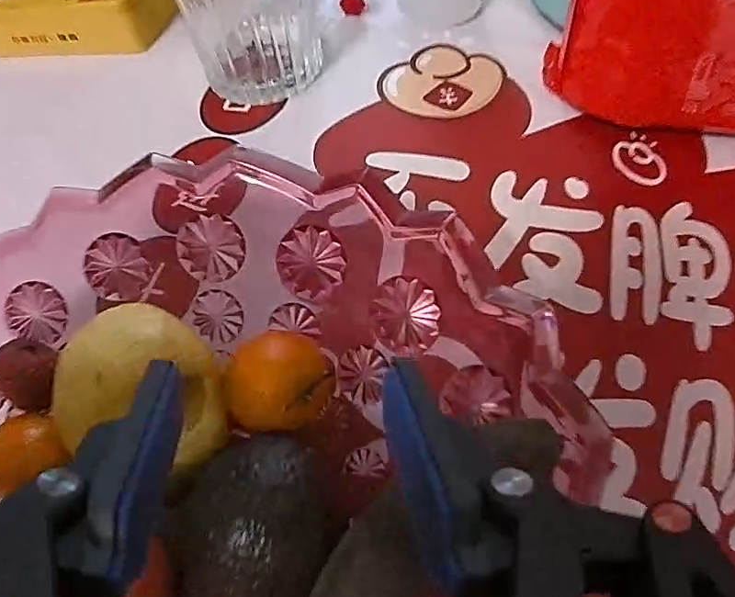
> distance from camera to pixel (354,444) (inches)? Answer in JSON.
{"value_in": 9}
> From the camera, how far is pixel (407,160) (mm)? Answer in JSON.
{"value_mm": 293}
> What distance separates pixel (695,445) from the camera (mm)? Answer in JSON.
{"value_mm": 216}
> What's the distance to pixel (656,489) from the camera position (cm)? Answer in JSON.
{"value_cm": 21}
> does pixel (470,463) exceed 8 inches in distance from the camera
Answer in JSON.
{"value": false}
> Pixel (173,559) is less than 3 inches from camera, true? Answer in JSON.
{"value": false}
